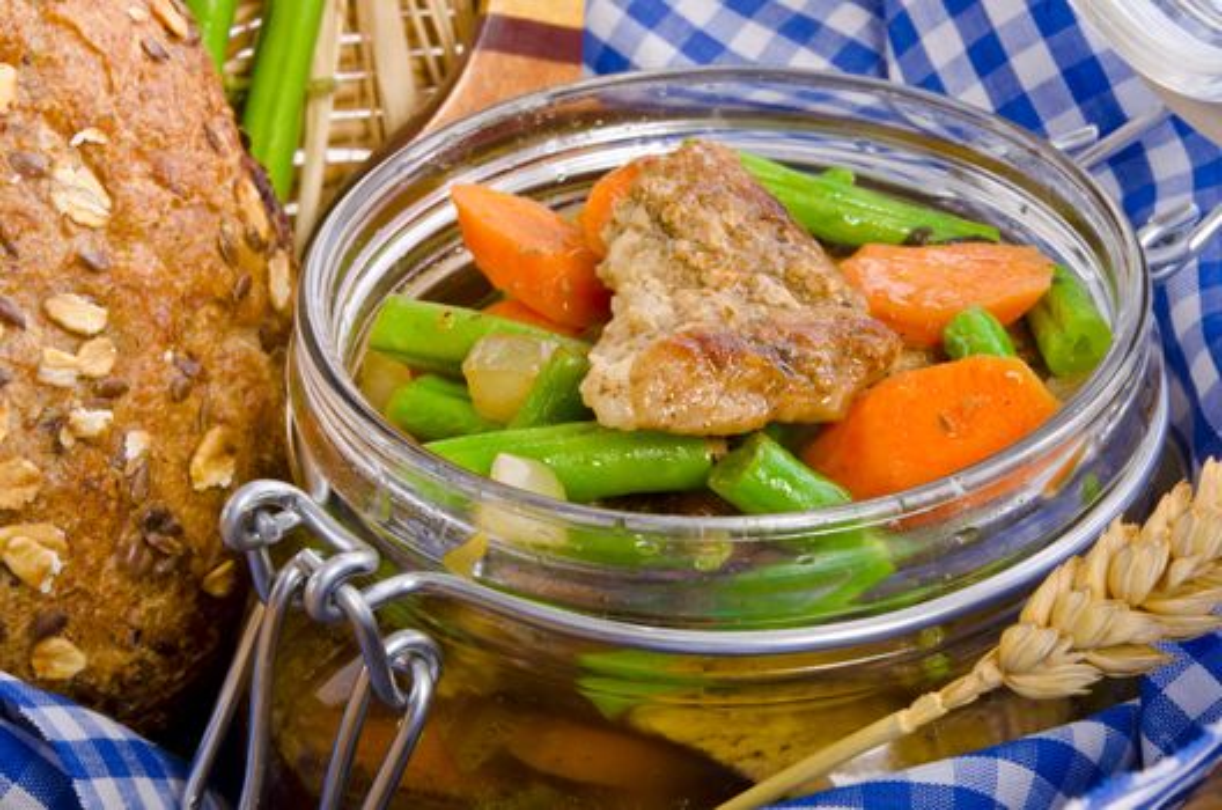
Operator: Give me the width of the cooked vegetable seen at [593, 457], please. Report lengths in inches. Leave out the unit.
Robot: 0.3
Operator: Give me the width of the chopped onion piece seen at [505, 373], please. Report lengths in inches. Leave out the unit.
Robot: 0.4
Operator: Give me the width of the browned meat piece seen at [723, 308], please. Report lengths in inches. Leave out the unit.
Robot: 1.3
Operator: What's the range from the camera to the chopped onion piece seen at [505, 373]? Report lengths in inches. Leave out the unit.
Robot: 11.8
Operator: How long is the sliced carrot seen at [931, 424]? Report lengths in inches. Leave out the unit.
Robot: 1.1
